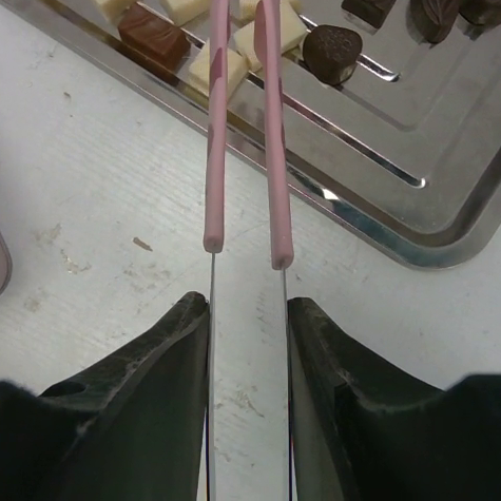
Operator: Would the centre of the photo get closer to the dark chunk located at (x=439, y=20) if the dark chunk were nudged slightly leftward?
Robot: Yes.
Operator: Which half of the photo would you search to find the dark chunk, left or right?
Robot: Right.
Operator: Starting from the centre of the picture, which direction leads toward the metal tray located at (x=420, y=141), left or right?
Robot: Right.
